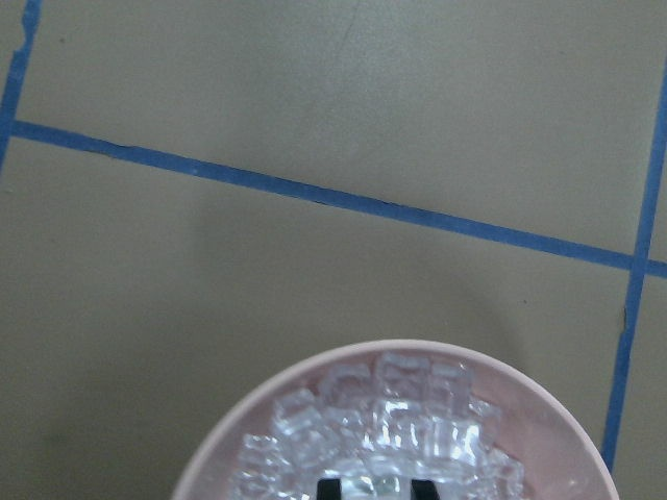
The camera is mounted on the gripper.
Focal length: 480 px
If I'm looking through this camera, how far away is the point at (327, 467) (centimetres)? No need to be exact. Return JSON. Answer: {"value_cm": 24}
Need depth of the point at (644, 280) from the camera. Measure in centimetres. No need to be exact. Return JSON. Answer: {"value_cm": 32}
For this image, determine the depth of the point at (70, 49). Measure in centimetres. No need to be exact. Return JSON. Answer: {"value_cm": 29}
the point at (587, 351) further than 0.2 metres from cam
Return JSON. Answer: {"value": true}
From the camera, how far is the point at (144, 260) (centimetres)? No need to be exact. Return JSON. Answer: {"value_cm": 29}
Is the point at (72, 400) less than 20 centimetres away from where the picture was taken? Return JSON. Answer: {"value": false}
